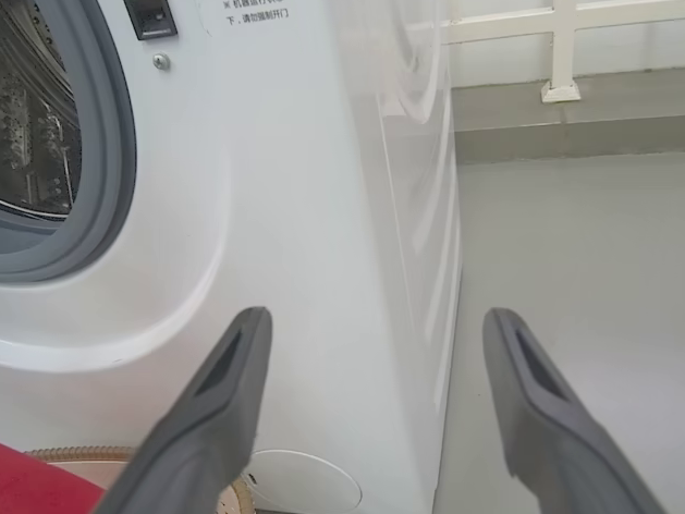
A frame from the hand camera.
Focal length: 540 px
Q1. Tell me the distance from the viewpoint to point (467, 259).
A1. The camera is separated from point (467, 259) by 76.3 cm.

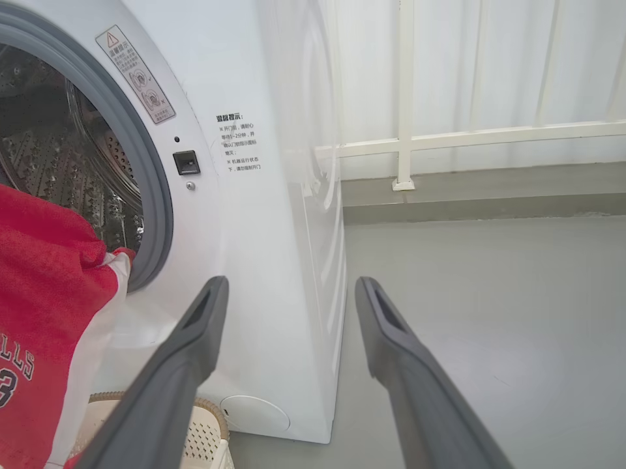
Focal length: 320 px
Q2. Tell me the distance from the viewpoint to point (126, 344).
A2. The camera is separated from point (126, 344) by 39.5 cm.

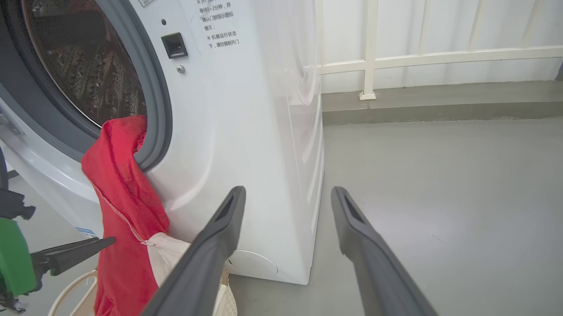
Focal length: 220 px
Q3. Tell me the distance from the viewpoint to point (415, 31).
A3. The camera is separated from point (415, 31) by 80.5 cm.

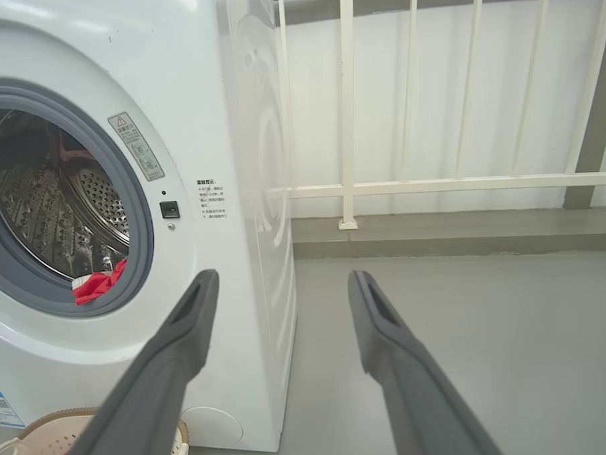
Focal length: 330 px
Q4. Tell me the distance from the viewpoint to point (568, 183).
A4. The camera is separated from point (568, 183) by 113.4 cm.

